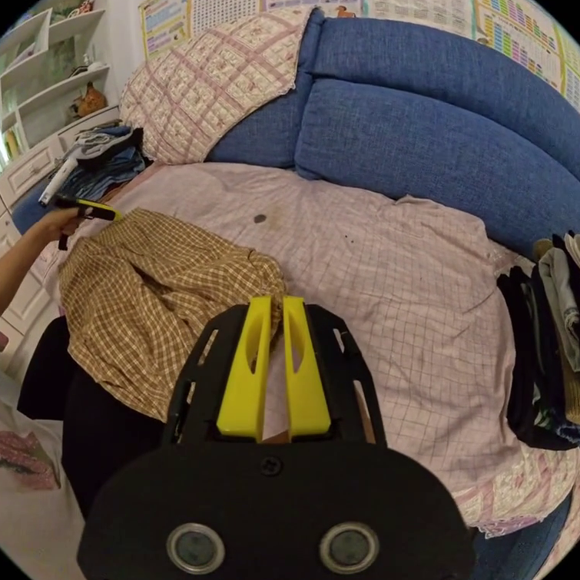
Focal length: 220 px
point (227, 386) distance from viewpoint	6.9 centimetres
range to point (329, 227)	44.8 centimetres
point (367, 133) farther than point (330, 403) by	36.4 centimetres
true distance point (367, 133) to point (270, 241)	36.4 centimetres
